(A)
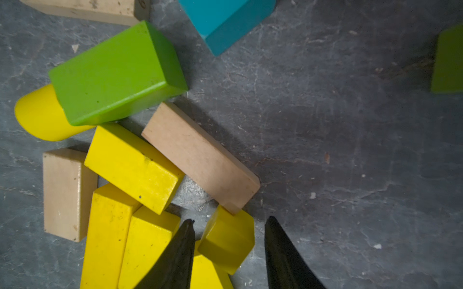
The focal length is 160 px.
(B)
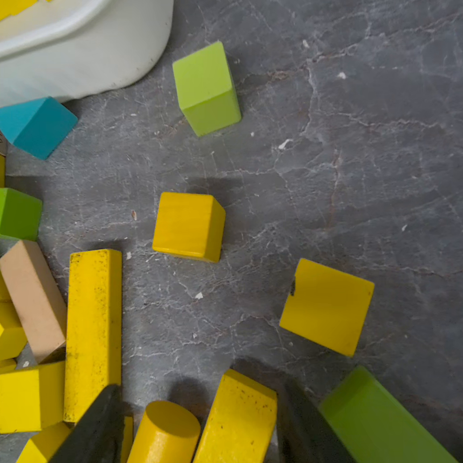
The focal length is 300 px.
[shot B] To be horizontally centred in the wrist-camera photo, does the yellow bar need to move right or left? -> right
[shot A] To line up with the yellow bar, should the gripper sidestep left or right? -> left
